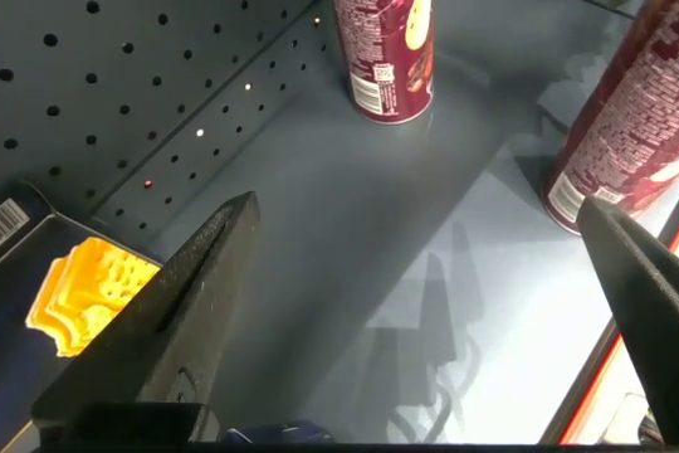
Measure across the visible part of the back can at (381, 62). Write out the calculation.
True span ≈ 6.1 cm
Endpoints: (346, 62), (433, 62)
Span in pixels = 433 - 346 = 87 px
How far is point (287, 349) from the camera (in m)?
0.257
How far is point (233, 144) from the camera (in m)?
0.310
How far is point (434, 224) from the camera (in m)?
0.283
